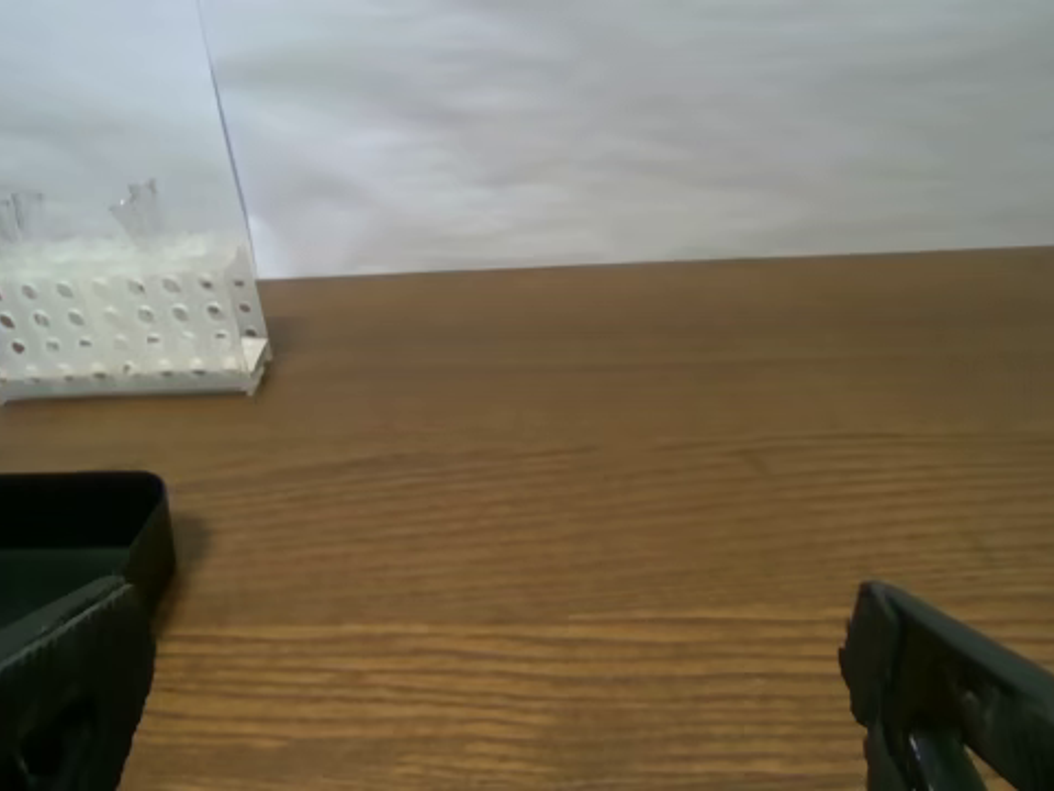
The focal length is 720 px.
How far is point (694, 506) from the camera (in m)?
0.36
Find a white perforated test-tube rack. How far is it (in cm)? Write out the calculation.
Pixel: (99, 317)
Endpoints: (101, 241), (108, 395)
Span in pixels = √((108 - 101)² + (395 - 241)²) = 154 px
Actual span ≈ 9.9 cm
Distance = focal length × actual span / span in pixels = 720 × 9.9 / 154 = 46.3 cm
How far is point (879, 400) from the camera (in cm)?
43.2
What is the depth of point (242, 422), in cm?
44.6
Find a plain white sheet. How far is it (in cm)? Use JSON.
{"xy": [471, 132], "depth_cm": 56.7}
